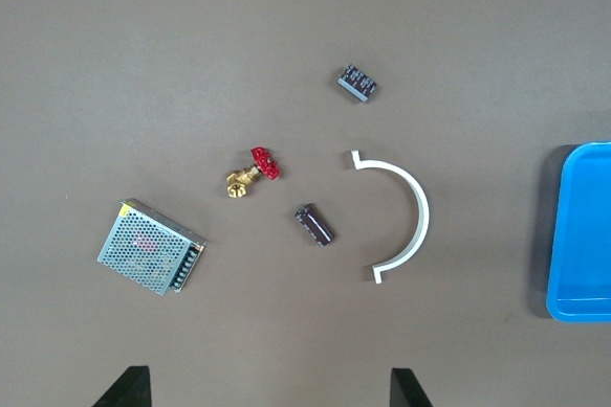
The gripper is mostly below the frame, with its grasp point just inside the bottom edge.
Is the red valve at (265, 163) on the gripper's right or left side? Left
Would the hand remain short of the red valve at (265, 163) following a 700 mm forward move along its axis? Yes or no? No
